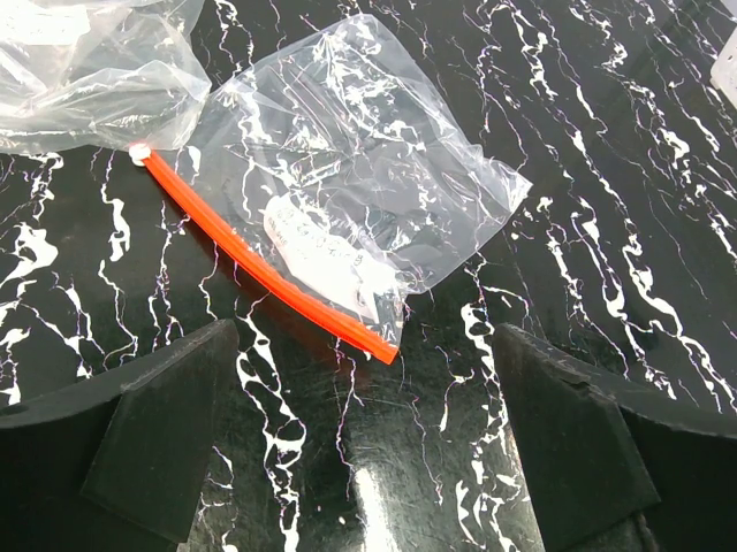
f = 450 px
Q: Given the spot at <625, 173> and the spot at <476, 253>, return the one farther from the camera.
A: spot at <625, 173>
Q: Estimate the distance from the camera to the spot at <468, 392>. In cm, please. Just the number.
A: 31.3
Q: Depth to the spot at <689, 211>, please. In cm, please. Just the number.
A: 44.0
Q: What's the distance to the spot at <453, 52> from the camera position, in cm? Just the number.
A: 48.3
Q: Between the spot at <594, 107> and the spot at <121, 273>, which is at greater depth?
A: spot at <594, 107>
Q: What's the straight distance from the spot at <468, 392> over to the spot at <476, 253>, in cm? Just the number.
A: 11.6
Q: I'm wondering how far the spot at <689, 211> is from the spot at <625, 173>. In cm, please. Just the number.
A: 7.1
